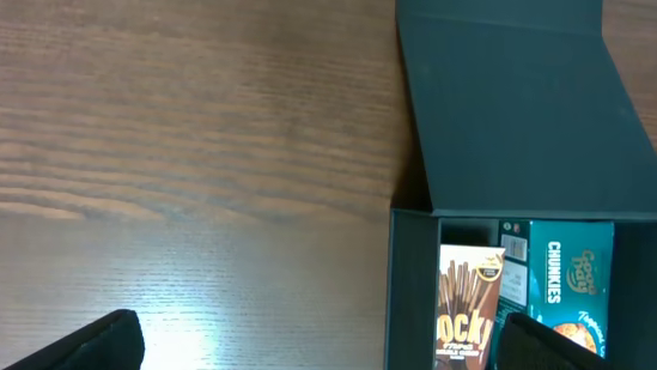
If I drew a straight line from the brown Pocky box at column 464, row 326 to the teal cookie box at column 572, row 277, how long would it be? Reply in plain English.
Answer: That's roughly 3.7 inches.
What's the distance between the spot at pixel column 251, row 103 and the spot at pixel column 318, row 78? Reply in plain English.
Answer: Looks like 2.3 inches.
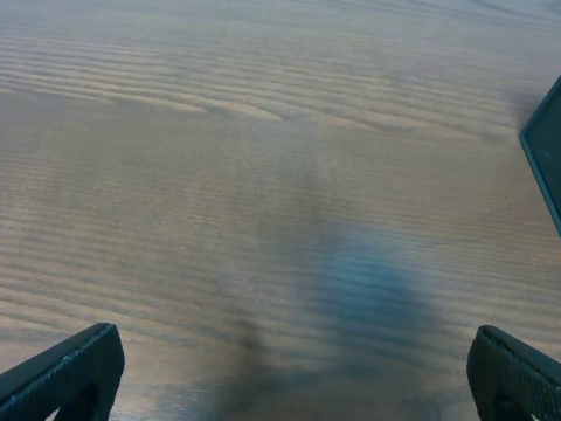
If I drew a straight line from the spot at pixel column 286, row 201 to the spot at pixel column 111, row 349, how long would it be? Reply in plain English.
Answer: That's roughly 6.8 inches.
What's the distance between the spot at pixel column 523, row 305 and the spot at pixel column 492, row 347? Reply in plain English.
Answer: Looks like 6.4 inches.
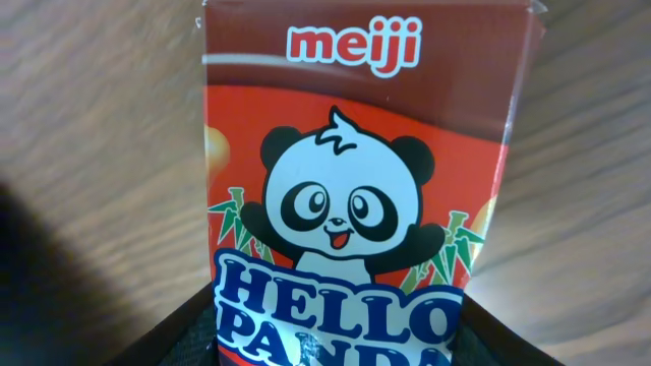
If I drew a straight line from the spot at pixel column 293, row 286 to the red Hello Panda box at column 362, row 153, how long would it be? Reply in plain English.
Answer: That's roughly 1.1 inches.
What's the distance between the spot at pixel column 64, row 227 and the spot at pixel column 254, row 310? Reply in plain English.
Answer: Looks like 4.6 inches.
